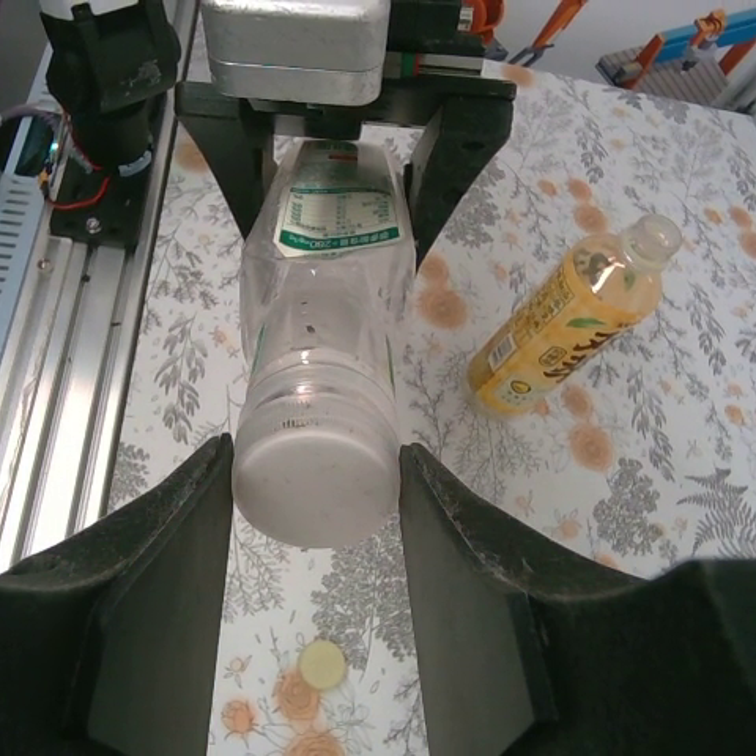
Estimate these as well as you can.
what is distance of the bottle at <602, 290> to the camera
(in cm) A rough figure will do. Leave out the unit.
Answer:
36
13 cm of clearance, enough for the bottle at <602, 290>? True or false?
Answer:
True
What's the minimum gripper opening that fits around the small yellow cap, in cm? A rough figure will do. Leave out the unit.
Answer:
3
